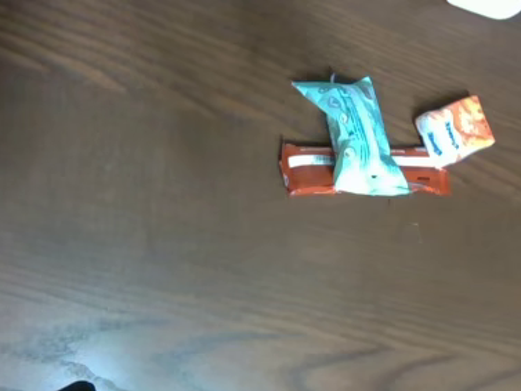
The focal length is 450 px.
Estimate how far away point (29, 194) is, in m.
0.350
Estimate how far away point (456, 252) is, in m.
0.479
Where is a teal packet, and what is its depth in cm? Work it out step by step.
Position in the image: (369, 174)
Edge pixels: (332, 82), (371, 194)
Size in the image = sqrt((371 - 332)**2 + (194 - 82)**2) = 119 px
Physical size ~ 10.4 cm
Distance = focal length * physical size / size in the image = 450 * 10.4 / 119 = 39.3 cm
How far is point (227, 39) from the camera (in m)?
0.397
